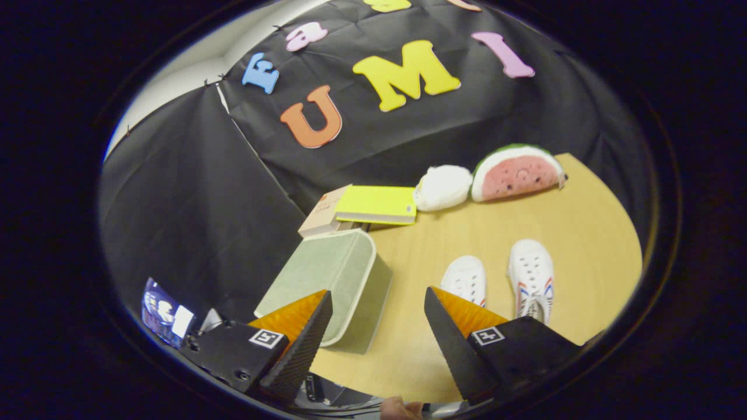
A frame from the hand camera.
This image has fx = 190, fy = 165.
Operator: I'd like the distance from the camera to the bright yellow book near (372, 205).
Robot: Close to 56.4 centimeters.
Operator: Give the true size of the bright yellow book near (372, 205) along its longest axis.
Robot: 23.9 centimeters.
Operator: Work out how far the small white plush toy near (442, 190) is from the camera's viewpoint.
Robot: About 48.6 centimeters from the camera.
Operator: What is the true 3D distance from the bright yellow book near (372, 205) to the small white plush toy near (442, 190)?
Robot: Straight line: 21.1 centimeters.
